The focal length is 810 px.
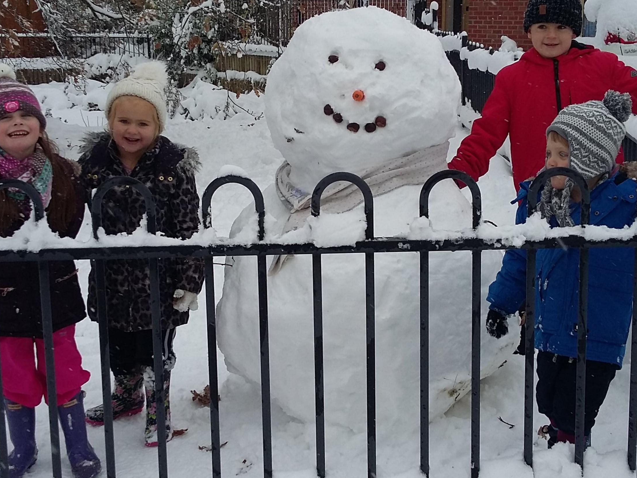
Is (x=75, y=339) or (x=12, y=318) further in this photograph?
(x=75, y=339)

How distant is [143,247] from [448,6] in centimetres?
1469

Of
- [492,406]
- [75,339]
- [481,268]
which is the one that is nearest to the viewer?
[481,268]

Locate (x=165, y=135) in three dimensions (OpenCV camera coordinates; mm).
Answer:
(-1745, -1185, 9283)

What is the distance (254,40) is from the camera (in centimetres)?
1275

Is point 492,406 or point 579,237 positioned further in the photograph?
point 492,406

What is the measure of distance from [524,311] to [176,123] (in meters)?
7.87

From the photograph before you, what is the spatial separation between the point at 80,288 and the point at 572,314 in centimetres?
186

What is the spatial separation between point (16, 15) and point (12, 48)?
349 mm

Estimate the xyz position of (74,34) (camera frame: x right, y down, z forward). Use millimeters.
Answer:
(-2918, -2454, 9750)

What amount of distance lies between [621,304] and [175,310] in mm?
1631

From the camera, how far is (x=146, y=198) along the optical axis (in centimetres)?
225

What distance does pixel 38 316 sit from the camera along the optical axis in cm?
287

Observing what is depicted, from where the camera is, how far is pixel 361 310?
9.62 feet

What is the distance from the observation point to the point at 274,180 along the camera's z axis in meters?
3.66

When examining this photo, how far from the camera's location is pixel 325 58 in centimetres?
314

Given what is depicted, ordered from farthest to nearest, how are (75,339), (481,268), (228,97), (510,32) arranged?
(510,32), (228,97), (75,339), (481,268)

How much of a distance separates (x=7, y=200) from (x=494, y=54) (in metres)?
5.32

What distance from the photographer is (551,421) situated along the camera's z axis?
291 cm

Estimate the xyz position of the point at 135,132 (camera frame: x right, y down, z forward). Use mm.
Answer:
(-679, -397, 3024)

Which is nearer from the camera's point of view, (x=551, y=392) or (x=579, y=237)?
(x=579, y=237)

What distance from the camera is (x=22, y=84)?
10.1 feet

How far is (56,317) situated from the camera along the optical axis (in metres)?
2.89
